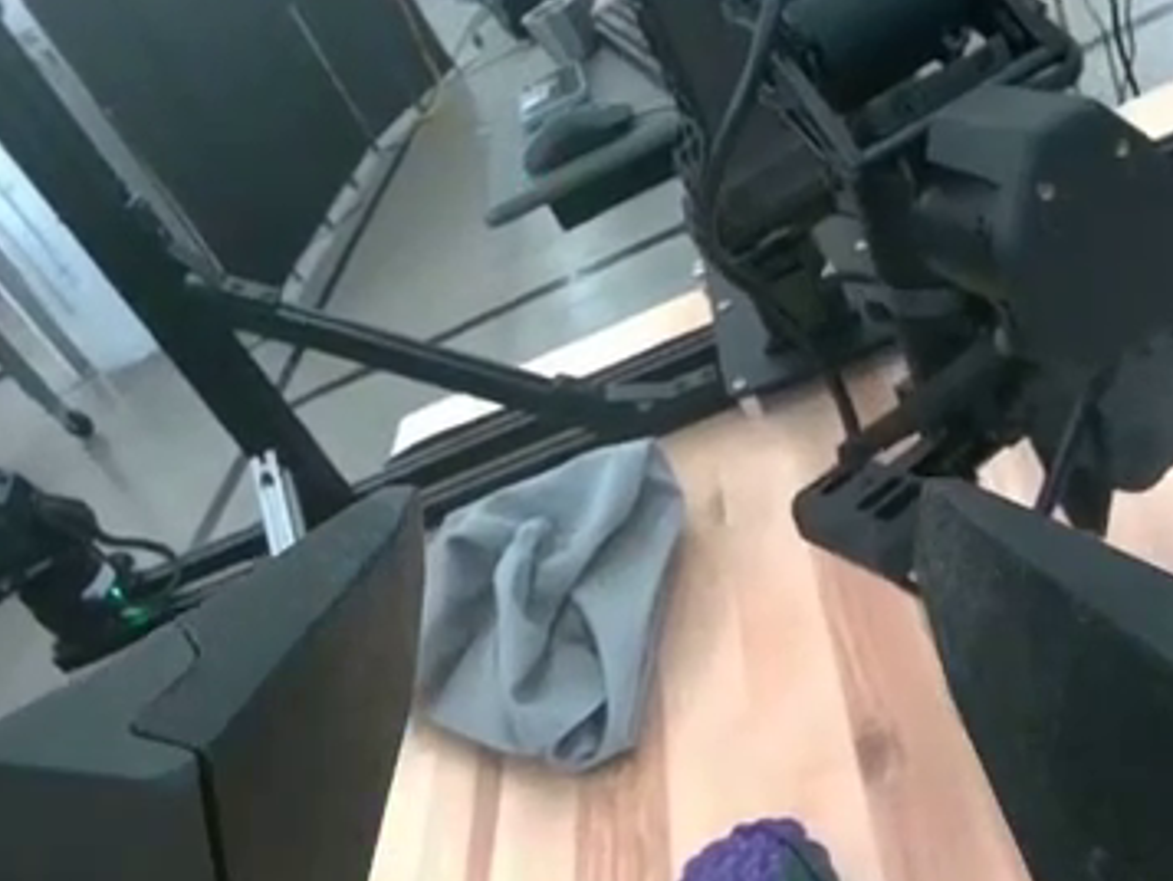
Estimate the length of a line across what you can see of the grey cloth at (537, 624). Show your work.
Actual size: about 16.1 cm
Edges: (511, 755), (570, 462)
Size in pixels = sqrt((570 - 511)^2 + (755 - 462)^2) = 299 px
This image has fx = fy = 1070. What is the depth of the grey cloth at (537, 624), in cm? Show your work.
Distance = focal length * actual size / size in pixels = 1070 * 16.1 / 299 = 57.6 cm
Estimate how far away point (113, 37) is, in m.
3.844
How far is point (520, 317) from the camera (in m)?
3.192
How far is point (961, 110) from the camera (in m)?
0.325
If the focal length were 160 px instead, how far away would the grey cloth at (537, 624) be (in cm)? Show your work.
Distance = focal length * actual size / size in pixels = 160 * 16.1 / 299 = 8.6 cm
